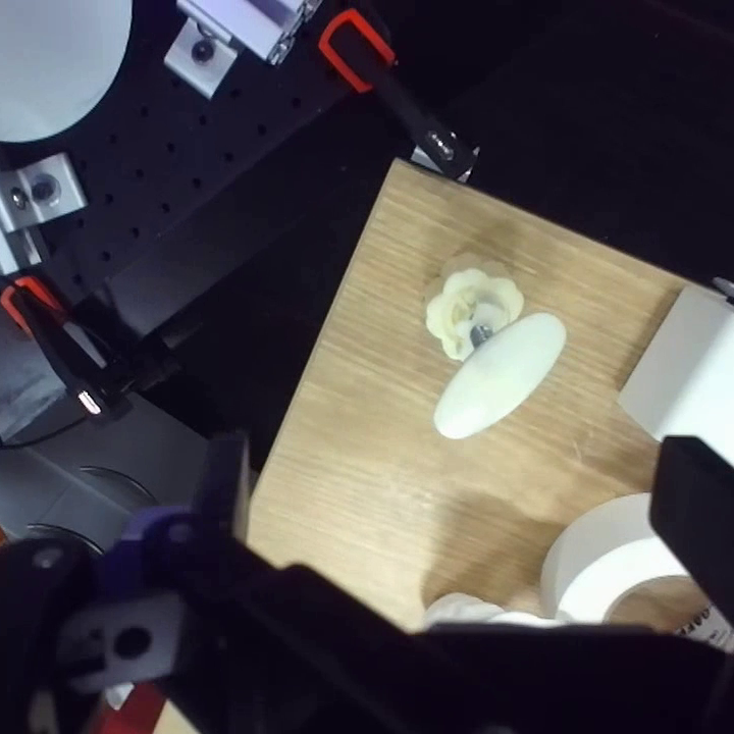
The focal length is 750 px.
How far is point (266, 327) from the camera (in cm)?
130.4
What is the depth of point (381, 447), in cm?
48.4
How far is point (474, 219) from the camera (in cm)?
43.0
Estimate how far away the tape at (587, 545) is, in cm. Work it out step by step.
True span ≈ 5.5 cm
Opposite edges: (579, 518), (619, 598)
Span in pixels = sqrt((619 - 579)^2 + (598 - 518)^2) = 89 px
Depth = focal length * true span / span in pixels = 750 * 5.5 / 89 = 46.3 cm
